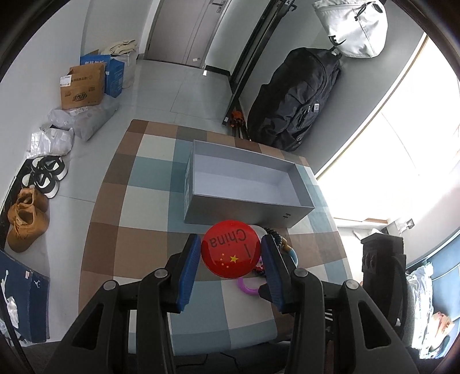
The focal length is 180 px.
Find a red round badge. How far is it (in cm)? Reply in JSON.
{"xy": [230, 246], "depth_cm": 10.9}
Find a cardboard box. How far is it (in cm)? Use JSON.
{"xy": [114, 68], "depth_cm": 74.1}
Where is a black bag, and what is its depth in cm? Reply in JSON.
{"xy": [285, 109], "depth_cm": 50.4}
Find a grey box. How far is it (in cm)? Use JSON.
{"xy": [249, 187], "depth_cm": 30.9}
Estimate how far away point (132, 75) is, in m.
1.083
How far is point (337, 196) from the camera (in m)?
0.677
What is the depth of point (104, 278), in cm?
14.3
